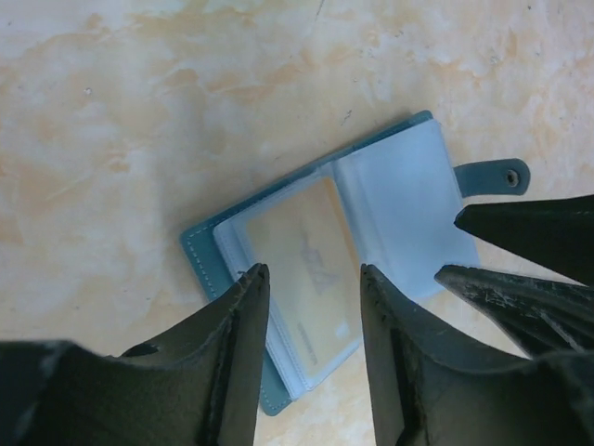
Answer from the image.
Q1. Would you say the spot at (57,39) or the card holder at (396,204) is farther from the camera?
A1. card holder at (396,204)

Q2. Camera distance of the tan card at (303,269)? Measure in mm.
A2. 193

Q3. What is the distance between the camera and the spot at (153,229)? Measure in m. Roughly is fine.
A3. 0.17

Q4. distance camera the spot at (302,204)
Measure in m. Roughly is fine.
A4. 0.19

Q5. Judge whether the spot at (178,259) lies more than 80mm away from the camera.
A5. Yes

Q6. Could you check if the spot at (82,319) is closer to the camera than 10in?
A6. Yes

